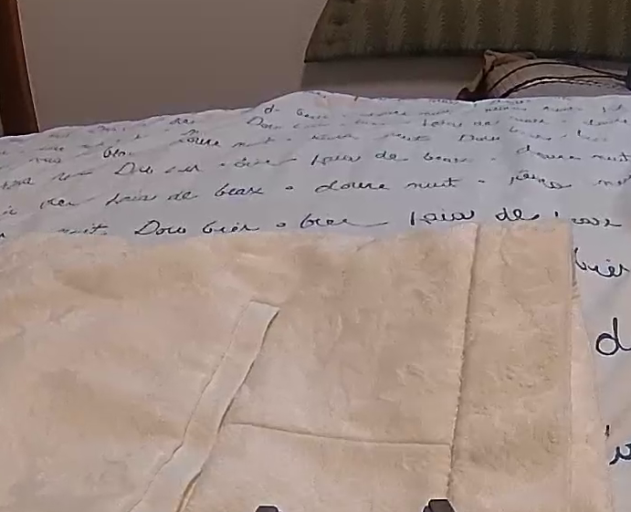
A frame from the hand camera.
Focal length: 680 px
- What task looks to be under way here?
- It looks like a gripper is handling or about to handle a piece of soft cloth on a bed, perhaps to fold it.
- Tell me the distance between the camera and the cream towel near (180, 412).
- 0.177 m.
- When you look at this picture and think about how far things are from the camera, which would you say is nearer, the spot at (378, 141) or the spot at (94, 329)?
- The spot at (94, 329).
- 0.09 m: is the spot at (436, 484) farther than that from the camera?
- Yes.
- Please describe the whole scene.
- A plush cream cloth with visible seams lies on a white bedspread covered in dark cursive writing. Behind it are a plain wall, a green patterned fabric item and part of what looks like a patterned pillow. Two dark gripper tips show at the bottom edge.
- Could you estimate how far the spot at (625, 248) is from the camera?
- 0.325 m.
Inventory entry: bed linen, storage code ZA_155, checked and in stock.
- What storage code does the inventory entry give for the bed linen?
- The storage code given for the bed linen is ZA_155.
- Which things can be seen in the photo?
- There is a soft cream cloth, a bedspread printed with handwriting, a green patterned piece of fabric, part of what looks like a patterned pillow, a plain wall, a strip of brown at the left edge and two dark gripper tips.
